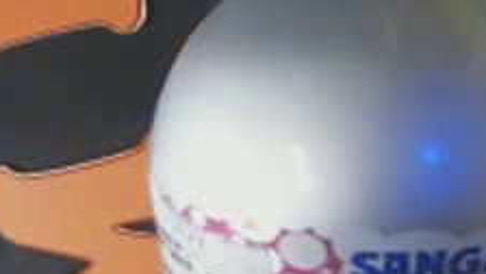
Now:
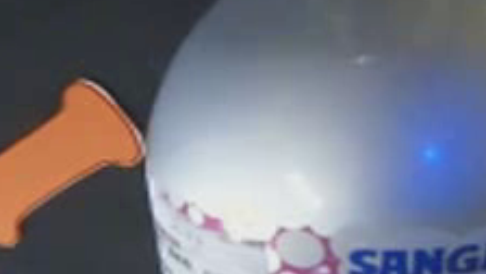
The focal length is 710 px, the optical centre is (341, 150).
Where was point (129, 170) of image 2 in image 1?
[117, 42]
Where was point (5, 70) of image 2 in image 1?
out of view
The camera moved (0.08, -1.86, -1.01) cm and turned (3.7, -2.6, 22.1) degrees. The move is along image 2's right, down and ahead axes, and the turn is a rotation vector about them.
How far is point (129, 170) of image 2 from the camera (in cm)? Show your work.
In image 1: (117, 42)
Lens distortion: too large to triangulate
Depth by eye ≈ 75.9 cm
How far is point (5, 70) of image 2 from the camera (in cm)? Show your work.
In image 1: out of view, so can't triangulate
Depth by eye ≈ 74.2 cm
